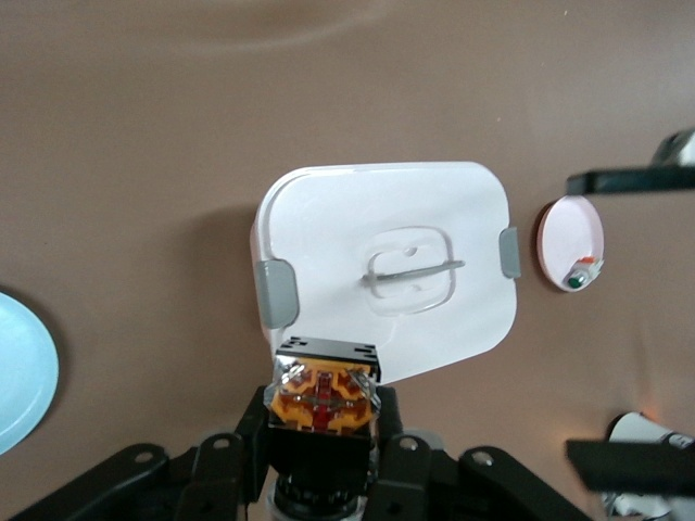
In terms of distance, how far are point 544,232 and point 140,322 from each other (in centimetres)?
67.9

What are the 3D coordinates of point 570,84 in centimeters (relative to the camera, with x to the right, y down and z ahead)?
(43.3, -35.7, 82.2)

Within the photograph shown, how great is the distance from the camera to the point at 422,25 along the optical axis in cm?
66.1

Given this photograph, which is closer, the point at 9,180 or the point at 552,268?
the point at 9,180

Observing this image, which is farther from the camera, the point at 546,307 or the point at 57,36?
the point at 546,307

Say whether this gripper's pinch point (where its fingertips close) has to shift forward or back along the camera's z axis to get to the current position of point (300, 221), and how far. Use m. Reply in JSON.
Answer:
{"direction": "forward", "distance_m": 0.247}

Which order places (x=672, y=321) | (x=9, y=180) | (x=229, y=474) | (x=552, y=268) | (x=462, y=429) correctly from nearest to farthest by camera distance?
(x=229, y=474) → (x=9, y=180) → (x=462, y=429) → (x=552, y=268) → (x=672, y=321)

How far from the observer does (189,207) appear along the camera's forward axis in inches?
20.08

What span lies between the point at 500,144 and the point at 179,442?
67.6 centimetres

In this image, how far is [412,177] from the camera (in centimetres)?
47.2

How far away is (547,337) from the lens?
80.3cm

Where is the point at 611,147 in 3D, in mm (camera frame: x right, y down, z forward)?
(553, -250, 884)

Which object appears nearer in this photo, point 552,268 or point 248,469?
point 248,469

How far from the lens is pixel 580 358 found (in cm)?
84.9

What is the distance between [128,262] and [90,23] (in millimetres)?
267

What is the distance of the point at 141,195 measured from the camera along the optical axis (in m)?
0.487

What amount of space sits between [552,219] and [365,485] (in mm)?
766

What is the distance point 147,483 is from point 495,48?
0.822 metres

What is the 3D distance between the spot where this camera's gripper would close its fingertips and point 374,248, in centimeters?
29.9

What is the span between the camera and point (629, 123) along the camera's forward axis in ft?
2.989

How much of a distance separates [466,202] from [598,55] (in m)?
0.625

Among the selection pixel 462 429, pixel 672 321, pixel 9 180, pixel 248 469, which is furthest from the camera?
pixel 672 321

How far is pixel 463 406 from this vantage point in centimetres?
70.8

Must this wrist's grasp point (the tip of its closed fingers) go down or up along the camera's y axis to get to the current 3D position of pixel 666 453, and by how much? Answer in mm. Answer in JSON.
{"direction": "down", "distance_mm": 76}

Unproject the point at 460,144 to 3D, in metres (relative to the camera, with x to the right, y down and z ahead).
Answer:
(0.183, -0.200, 0.699)

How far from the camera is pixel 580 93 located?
83.6 cm

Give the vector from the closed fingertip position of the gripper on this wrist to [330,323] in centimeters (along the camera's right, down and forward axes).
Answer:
(-1.0, -0.3, 26.4)
